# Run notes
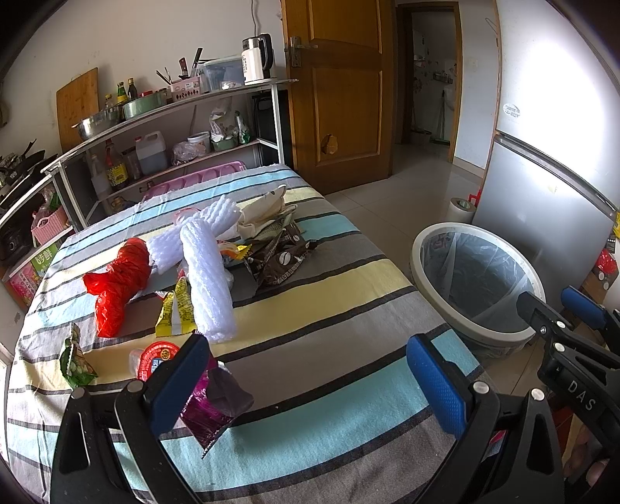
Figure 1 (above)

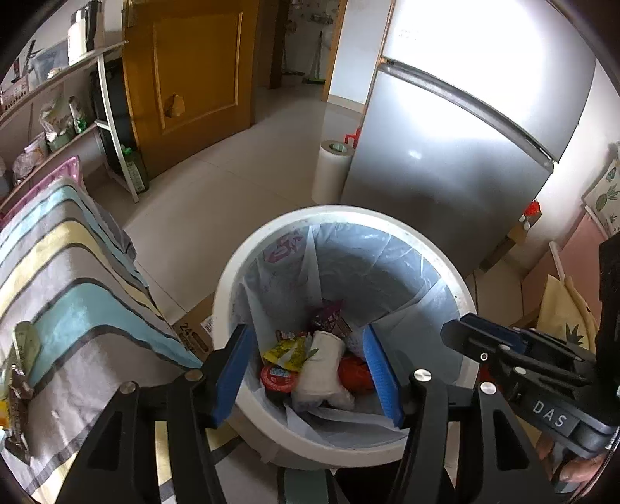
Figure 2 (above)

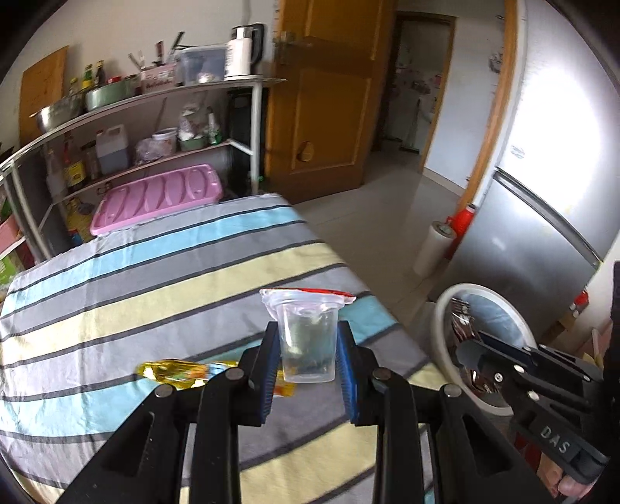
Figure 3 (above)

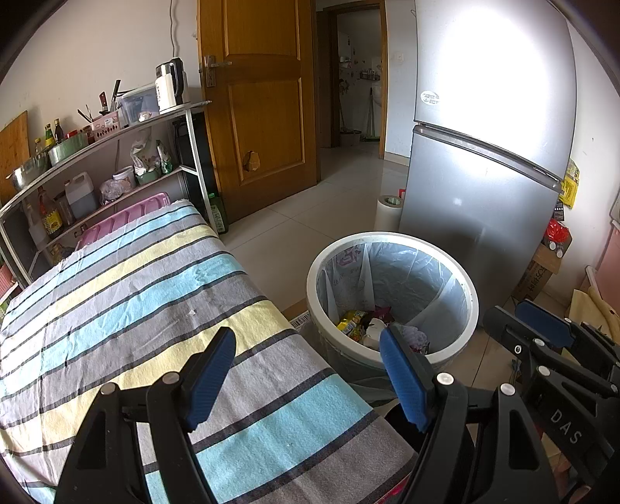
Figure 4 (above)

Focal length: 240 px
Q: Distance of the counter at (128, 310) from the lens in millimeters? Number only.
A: 225
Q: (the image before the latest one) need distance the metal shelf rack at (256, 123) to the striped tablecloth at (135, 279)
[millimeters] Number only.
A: 830
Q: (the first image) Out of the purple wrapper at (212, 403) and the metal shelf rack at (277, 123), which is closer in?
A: purple wrapper
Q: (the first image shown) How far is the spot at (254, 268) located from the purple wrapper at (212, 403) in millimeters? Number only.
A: 142
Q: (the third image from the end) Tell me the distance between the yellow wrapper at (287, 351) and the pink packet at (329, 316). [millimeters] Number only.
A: 99
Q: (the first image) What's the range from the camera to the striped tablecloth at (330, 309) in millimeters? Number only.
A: 202
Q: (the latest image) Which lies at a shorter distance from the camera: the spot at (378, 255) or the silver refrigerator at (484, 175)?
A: spot at (378, 255)
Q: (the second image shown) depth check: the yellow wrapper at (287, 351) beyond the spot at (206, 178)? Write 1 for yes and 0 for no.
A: 0
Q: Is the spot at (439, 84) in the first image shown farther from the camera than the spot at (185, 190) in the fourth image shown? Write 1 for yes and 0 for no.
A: 1
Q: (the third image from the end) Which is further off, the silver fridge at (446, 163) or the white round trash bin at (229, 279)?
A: silver fridge
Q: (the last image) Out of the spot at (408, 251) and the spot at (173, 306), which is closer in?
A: spot at (173, 306)
